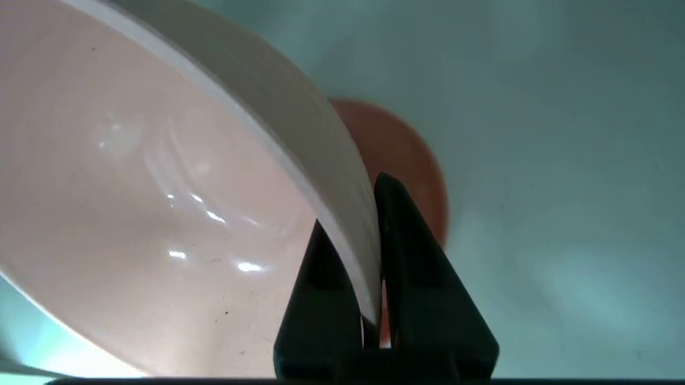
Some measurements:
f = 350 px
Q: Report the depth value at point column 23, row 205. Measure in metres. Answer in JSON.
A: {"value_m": 0.124}
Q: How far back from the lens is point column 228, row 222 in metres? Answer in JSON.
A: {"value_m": 0.150}
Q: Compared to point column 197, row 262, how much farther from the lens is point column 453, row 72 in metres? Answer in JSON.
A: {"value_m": 0.035}
